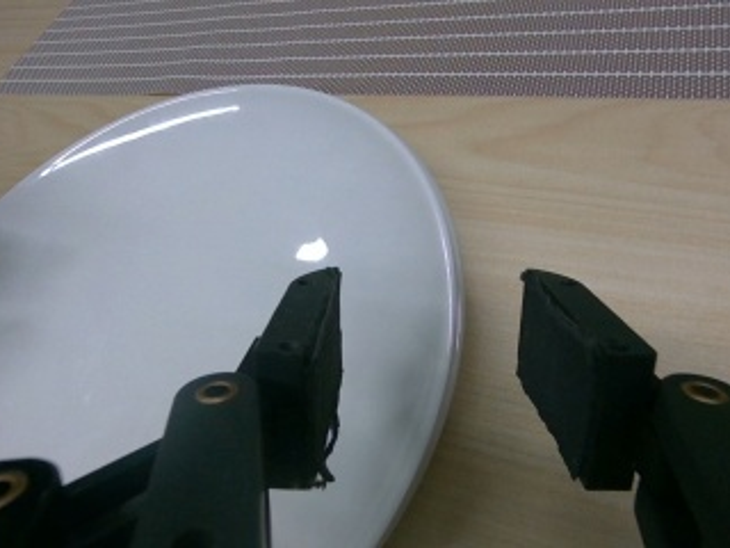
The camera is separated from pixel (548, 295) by 8 centimetres.
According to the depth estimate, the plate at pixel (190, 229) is 19 centimetres from the camera.
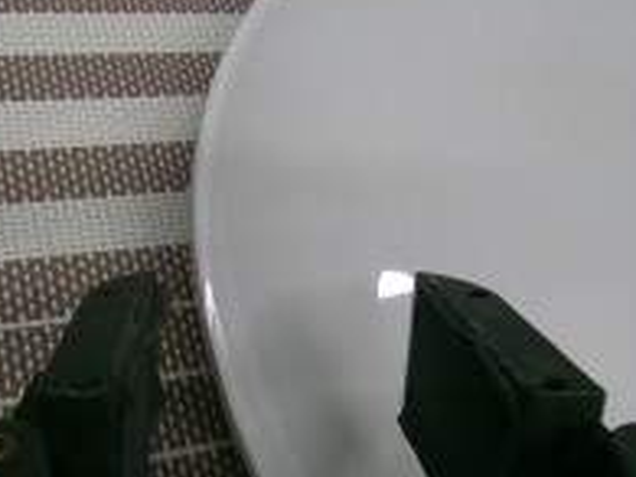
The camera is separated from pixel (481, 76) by 17 centimetres.
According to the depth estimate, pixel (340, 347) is 11 centimetres from the camera.
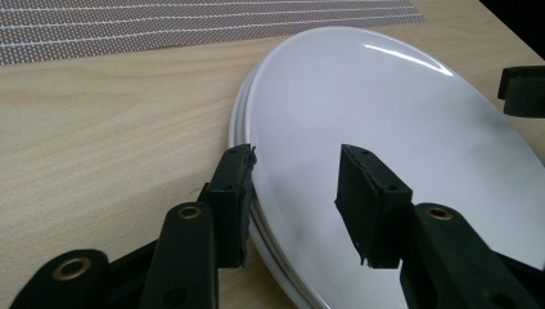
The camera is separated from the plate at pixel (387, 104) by 20 centimetres.
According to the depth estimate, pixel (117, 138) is 13 centimetres from the camera.
